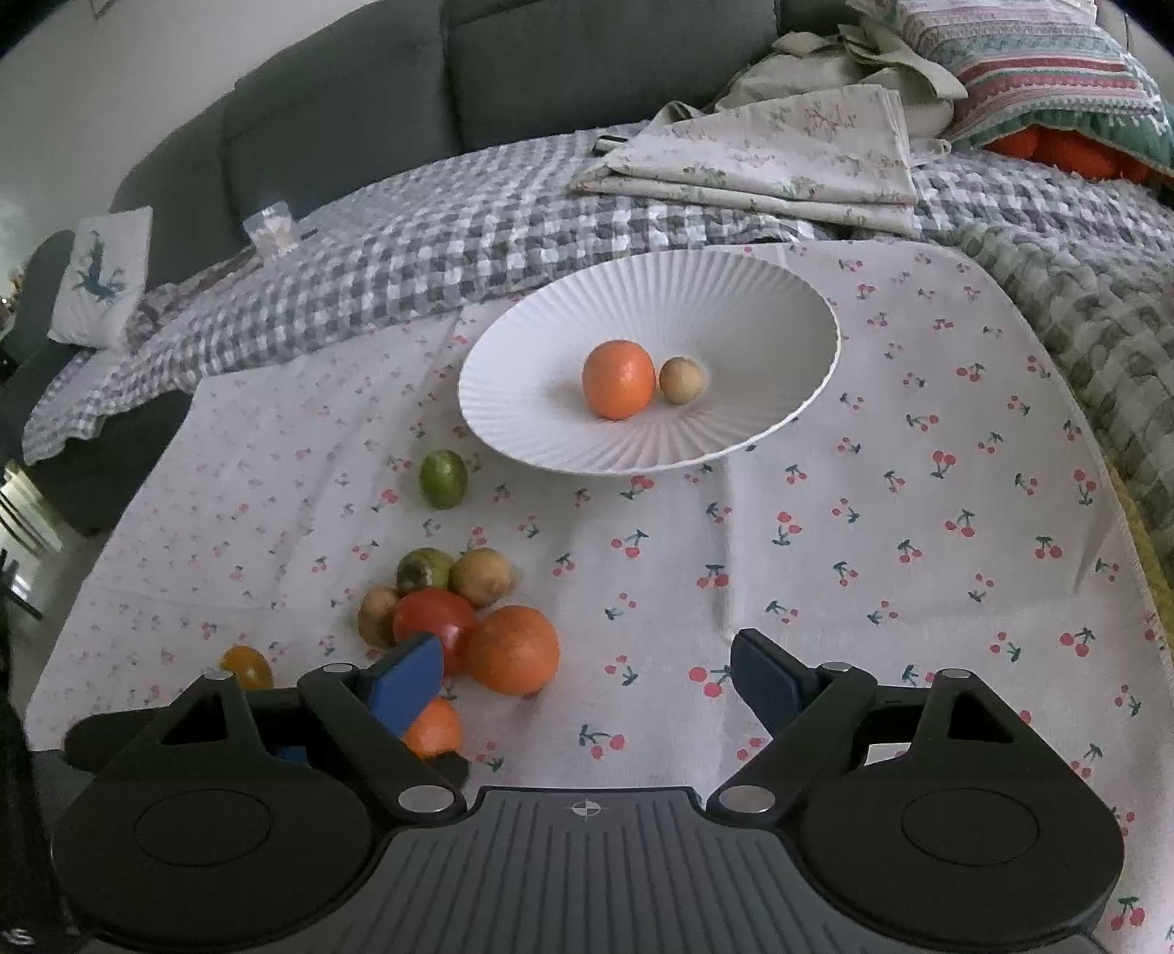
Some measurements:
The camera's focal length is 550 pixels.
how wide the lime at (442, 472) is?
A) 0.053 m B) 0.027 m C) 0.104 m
B) 0.027 m
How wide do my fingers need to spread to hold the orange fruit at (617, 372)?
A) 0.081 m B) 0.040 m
B) 0.040 m
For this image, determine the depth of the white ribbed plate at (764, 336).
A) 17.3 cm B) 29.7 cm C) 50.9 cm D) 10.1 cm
B) 29.7 cm
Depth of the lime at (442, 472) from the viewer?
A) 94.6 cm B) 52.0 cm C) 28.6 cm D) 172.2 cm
C) 28.6 cm
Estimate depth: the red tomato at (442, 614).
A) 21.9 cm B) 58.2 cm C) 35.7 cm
A) 21.9 cm
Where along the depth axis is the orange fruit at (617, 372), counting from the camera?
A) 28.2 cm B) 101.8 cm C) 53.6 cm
A) 28.2 cm
